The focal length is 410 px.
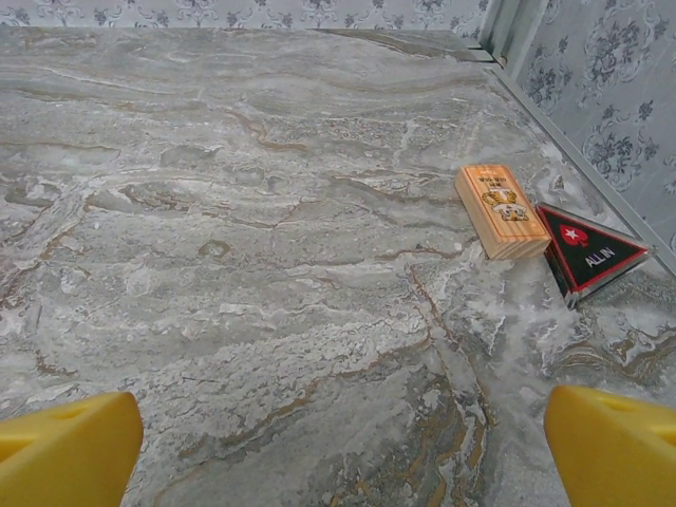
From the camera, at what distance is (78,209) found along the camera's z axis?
0.210 m

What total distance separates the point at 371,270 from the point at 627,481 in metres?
0.139

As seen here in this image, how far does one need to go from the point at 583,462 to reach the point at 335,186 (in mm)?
185

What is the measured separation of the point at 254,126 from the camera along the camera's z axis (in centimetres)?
27.2

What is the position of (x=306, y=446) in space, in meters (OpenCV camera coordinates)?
(-0.012, 0.068, 0.146)

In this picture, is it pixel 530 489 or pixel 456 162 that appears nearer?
pixel 530 489

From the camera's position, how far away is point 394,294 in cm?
19.3

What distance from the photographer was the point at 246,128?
27.0cm

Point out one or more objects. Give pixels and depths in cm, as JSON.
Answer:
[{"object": "small wooden block", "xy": [504, 209], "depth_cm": 21.8}]

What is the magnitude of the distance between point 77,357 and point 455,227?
18.7cm

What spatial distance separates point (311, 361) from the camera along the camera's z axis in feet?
0.548

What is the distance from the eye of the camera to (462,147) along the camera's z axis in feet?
0.909

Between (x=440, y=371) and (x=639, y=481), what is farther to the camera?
(x=440, y=371)

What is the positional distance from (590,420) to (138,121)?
0.282 metres

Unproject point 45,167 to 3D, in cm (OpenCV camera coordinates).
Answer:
(-16.4, -4.9, 22.9)

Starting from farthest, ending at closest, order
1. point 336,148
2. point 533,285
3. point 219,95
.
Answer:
point 219,95
point 336,148
point 533,285

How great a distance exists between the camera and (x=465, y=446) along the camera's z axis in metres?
0.151

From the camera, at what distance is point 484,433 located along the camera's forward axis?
6.07 inches
